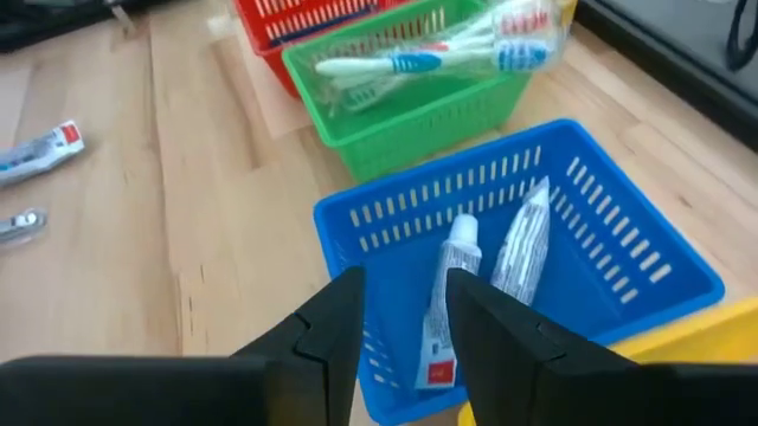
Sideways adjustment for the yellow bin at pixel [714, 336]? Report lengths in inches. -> right: 5.1 inches
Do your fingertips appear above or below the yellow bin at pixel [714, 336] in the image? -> above
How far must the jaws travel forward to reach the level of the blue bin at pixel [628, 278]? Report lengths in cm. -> ~7.5 centimetres
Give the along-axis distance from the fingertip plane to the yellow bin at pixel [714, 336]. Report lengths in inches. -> ~1.4 inches
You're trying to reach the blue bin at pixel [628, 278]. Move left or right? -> right
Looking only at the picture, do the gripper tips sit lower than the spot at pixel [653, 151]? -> yes
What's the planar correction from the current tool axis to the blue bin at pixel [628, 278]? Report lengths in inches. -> right: 4.6 inches, down: 1.7 inches
